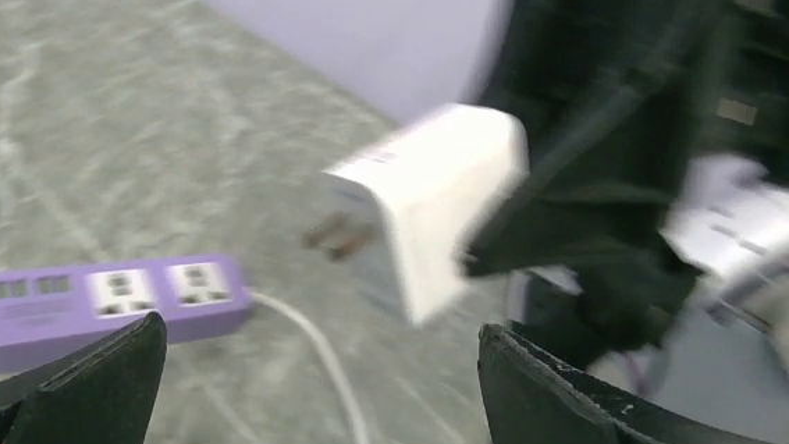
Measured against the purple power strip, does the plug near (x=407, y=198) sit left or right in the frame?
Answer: right
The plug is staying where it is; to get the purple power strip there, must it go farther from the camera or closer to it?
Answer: closer
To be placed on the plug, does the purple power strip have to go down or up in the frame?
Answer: up
